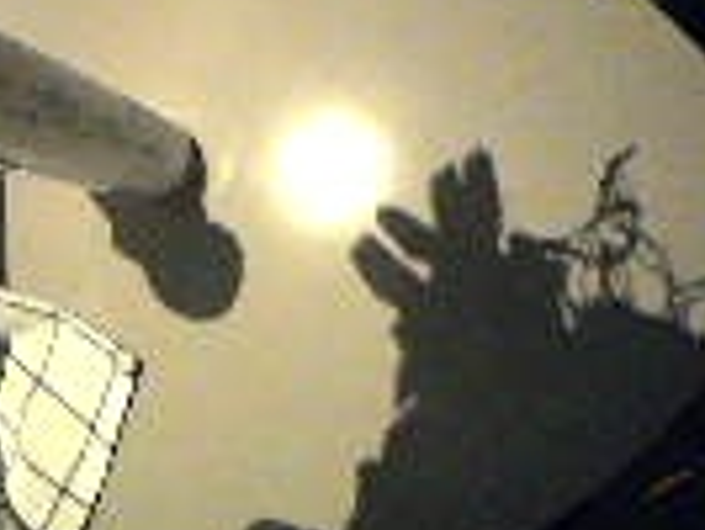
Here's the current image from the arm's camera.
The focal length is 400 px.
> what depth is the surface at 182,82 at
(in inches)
8.4 inches
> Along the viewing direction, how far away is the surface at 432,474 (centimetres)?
18.5 centimetres
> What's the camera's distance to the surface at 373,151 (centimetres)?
19.3 centimetres
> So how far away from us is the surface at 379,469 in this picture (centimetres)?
18.9 centimetres
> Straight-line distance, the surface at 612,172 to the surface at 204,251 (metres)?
0.209 metres
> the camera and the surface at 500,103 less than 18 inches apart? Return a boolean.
true
